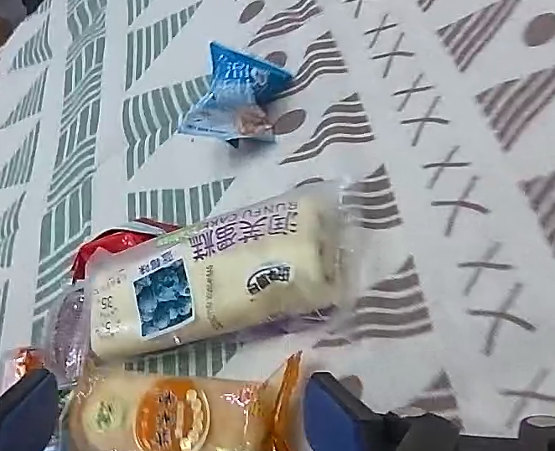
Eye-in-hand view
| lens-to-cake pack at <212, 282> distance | 9.1 in |
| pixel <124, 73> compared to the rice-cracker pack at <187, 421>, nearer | the rice-cracker pack at <187, 421> |
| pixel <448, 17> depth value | 10.1 in |
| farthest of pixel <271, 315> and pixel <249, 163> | pixel <249, 163> |
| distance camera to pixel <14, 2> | 88.3 in |
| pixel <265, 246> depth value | 8.7 in |
